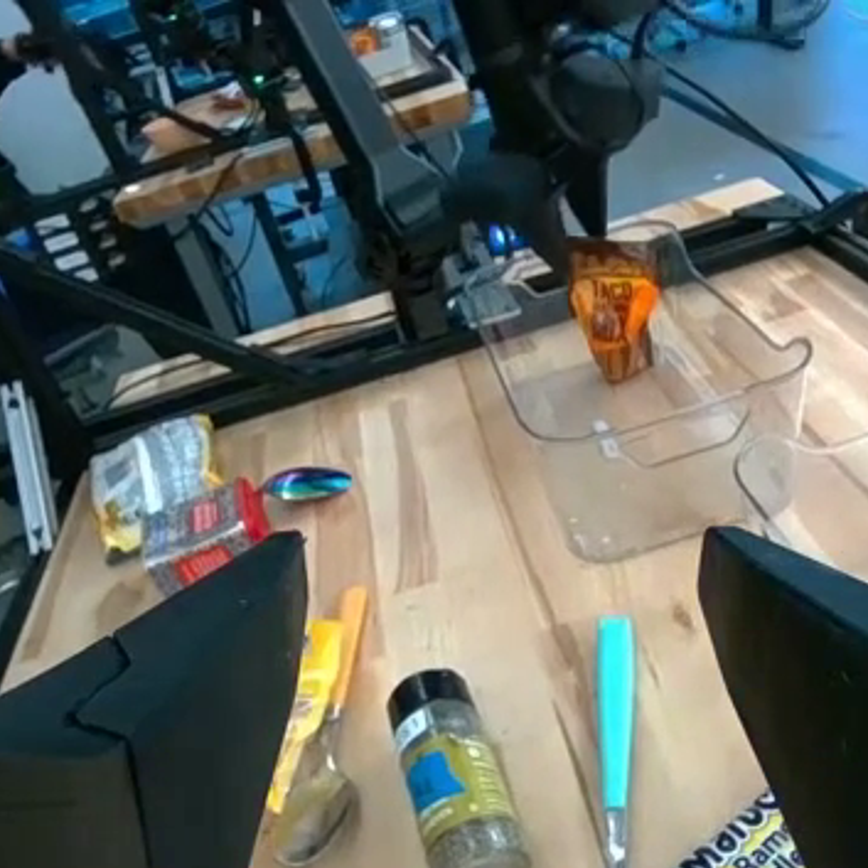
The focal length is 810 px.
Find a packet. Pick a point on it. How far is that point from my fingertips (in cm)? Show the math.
Where the fingertips would meet: at (523, 575), depth ≈ 10.9 cm
Packet: at (615, 286), depth ≈ 60.6 cm
Ahead = object depth - fingertip depth = 60.6 - 10.9 = 49.7 cm
Right of the fingertips ≈ 11.8 cm
Down from the fingertips ≈ -13.4 cm
Distance = sqrt(ahead^2 + right^2 + down^2) = sqrt(49.7^2 + 11.8^2 + (-13.4)^2) = 52.8 cm
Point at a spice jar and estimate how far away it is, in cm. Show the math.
Location: (468, 824)
Edge pixels: (411, 795), (499, 770)
Size in the image = sqrt((499 - 411)^2 + (795 - 770)^2) = 91 px
Real size ≈ 4.1 cm
Distance from the camera = focal length * real size / size in the image = 810 * 4.1 / 91 = 36.5 cm
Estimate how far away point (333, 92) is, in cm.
64.2
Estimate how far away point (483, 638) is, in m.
0.477
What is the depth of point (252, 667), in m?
0.086
